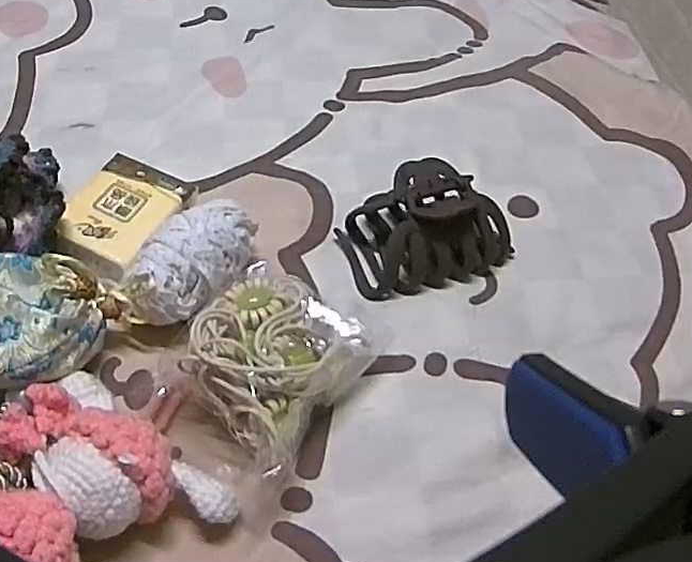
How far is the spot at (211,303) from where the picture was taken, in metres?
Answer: About 0.393 metres.
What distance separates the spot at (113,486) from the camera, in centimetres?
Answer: About 29.1 centimetres.
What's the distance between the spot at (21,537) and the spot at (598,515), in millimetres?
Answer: I'd say 245 millimetres.
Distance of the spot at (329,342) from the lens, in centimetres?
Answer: 36.3 centimetres.
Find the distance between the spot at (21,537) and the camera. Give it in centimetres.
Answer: Around 26.2 centimetres.
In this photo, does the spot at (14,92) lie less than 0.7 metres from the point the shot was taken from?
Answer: yep
